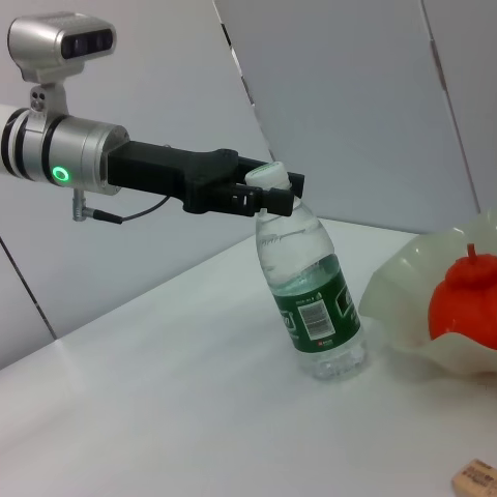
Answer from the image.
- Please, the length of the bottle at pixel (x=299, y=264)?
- I'd say 0.14 meters.
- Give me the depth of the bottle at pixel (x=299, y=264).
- Depth: 0.49 meters.
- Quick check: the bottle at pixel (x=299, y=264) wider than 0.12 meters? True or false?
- False
